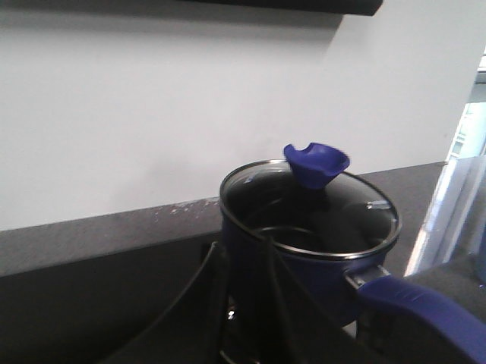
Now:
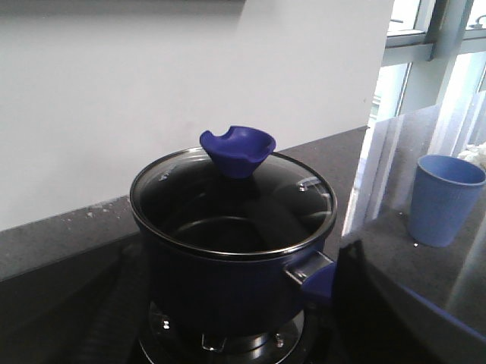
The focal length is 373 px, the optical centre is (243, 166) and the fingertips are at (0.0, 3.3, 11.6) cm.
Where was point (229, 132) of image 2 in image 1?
[309, 148]
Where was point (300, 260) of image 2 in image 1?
[360, 268]
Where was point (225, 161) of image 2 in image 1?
[303, 171]
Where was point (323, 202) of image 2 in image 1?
[389, 223]
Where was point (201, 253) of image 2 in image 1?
[275, 246]
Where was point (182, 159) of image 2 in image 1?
[263, 169]
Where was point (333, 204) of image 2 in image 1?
[398, 225]
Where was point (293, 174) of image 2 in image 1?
[363, 194]
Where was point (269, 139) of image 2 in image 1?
[345, 158]
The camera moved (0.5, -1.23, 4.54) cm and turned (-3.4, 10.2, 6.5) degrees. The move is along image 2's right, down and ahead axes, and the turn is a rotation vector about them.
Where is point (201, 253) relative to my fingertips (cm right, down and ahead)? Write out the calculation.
In image 1: (275, 246)
Lens distortion: small
With the camera's turn undone = (275, 246) rotated by (3.4, -10.2, -6.5) degrees = (216, 223)
Disparity in y = 223 − 253 = -30 px
Pixels from centre = 223 − 166 = 57 px
Depth = (focal length × move down − pixels from centre × move ahead) ÷ disparity = (373 × (-1.23) − 57 × 4.54) ÷ (-30) = (-458.79 − 258.78) ÷ (-30) = -717.57 ÷ (-30) = 23.9 cm
Right of the camera = (x − centre x) × depth ÷ focal length = (201 − 243) × 23.9 ÷ 373 = -2.7 cm
Down from the camera = (y − centre y) × depth ÷ focal length = (253 − 166) × 23.9 ÷ 373 = 5.6 cm
Offset = (right, down, depth) − fingertips = (-2.7, 5.6, 23.9) − (0.0, 3.3, 11.6) = (-2.7, 2.3, 12.3) cm
If I closed now, would that point be between the fingertips? no
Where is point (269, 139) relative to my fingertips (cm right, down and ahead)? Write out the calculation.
In image 1: (345, 158)
Lens distortion: small
With the camera's turn undone = (345, 158) rotated by (3.4, -10.2, -6.5) degrees = (274, 129)
Disparity in y = 129 − 139 = -10 px
Pixels from centre = 129 − 166 = -37 px
Depth = (focal length × move down − pixels from centre × move ahead) ÷ disparity = (373 × (-1.23) − (-37) × 4.54) ÷ (-10) = (-458.79 − (-167.98)) ÷ (-10) = -290.81 ÷ (-10) = 29.1 cm
Right of the camera = (x − centre x) × depth ÷ focal length = (269 − 243) × 29.1 ÷ 373 = 2.0 cm
Down from the camera = (y − centre y) × depth ÷ focal length = (139 − 166) × 29.1 ÷ 373 = -2.1 cm
Offset = (right, down, depth) − fingertips = (2.0, -2.1, 29.1) − (0.0, 3.3, 11.6) = (2.0, -5.4, 17.5) cm
If I closed now, would that point be between the fingertips? no
